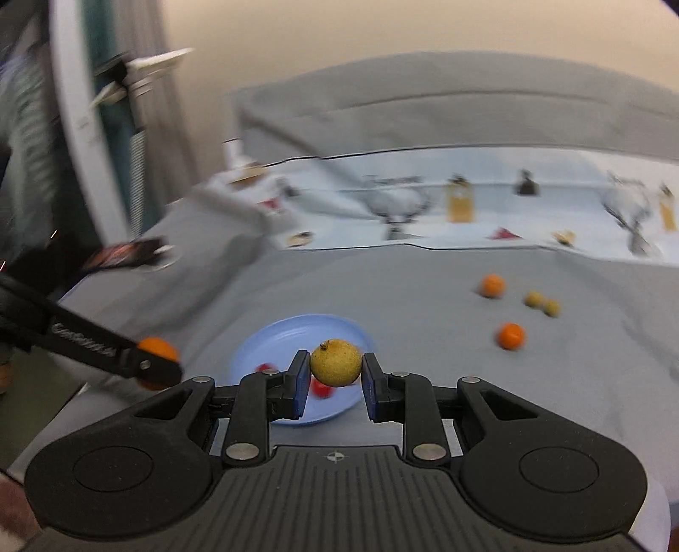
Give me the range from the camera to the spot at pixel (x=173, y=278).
465 mm

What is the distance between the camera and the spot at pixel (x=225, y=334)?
493 mm

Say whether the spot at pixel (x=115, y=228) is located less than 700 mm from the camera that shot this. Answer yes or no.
no

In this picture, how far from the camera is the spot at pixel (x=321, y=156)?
729 mm

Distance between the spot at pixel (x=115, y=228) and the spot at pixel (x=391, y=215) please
1016 mm

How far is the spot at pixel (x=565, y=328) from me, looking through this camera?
382 mm

